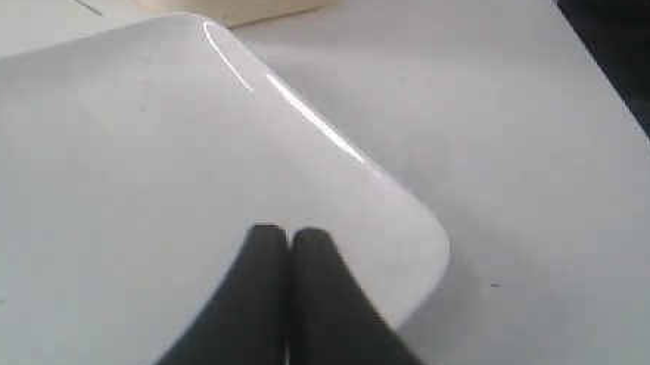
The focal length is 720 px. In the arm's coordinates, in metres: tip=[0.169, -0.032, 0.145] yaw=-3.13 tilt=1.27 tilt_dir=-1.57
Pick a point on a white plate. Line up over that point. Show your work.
White plate: at (42, 199)
Going straight down, the gripper lands: below the image
Offset right in the image ≈ -0.104 m
Offset up in the image ≈ 0.164 m
Image right, in the arm's axes = (cos(yaw), sin(yaw)) = (cos(-3.13), sin(-3.13)) = (-1.000, -0.012)
Image up, in the arm's axes = (-sin(yaw), cos(yaw)) = (0.012, -1.000)
Move = offset right * image right + offset up * image up = -0.104 * (-1.000, -0.012) + 0.164 * (0.012, -1.000) = (0.106, -0.163) m
Goal = tip + move = (0.169, -0.032) + (0.106, -0.163) = (0.275, -0.195) m
Distance to move = sqrt(0.106^2 + (-0.163)^2) = 0.194 m
Already lined up (within 0.02 m)? 0.194 >= 0.02, so no
